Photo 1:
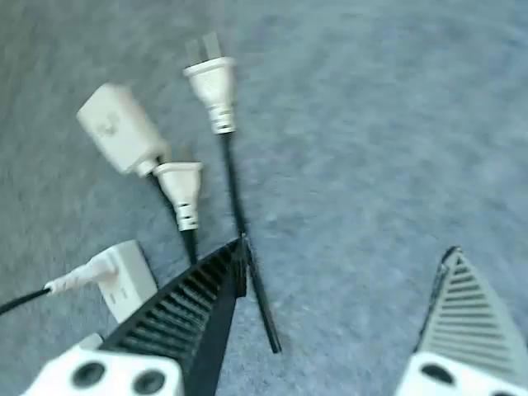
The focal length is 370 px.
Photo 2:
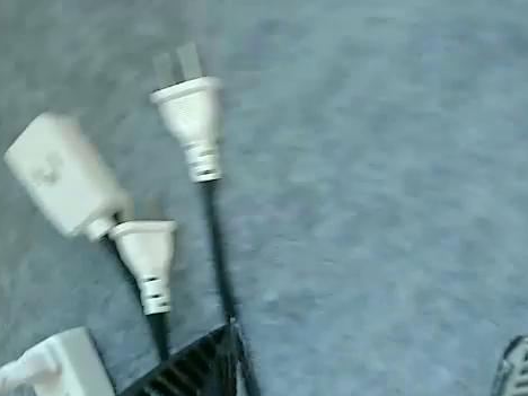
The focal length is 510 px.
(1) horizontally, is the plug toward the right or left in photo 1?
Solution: Left
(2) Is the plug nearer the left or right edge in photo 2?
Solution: Left
